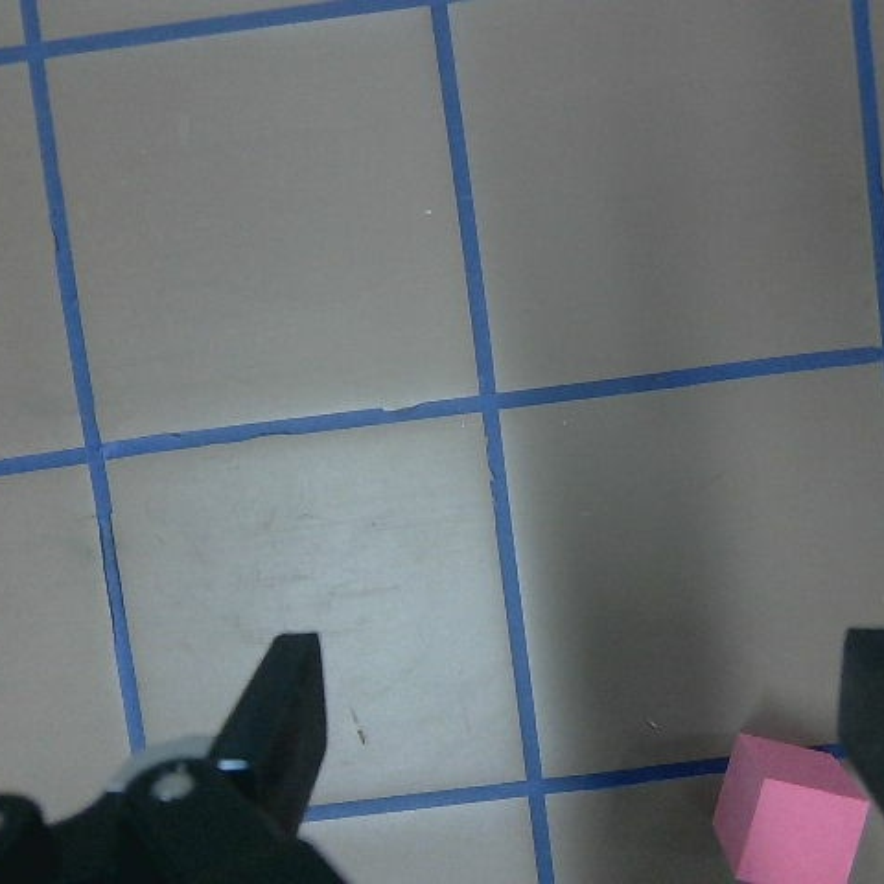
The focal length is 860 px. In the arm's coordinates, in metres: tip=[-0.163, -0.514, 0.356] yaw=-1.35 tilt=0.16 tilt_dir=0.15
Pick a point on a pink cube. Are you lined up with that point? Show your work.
Pink cube: pixel (789, 820)
Spot straight below the gripper: (546, 478)
Error right in the picture ≈ 0.127 m
Error up in the picture ≈ -0.182 m
Picture right, in the arm's axes = (cos(yaw), sin(yaw)) = (cos(-1.35), sin(-1.35)) = (0.219, -0.976)
Picture up, in the arm's axes = (-sin(yaw), cos(yaw)) = (0.976, 0.219)
Move = error right * picture right + error up * picture up = 0.127 * (0.219, -0.976) + (-0.182) * (0.976, 0.219) = (-0.150, -0.164) m
Goal = tip + move = (-0.163, -0.514) + (-0.150, -0.164) = (-0.313, -0.678) m
Length of the move = sqrt((-0.150)^2 + (-0.164)^2) = 0.222 m
Lined up (within 0.02 m)? 0.222 >= 0.02, so no
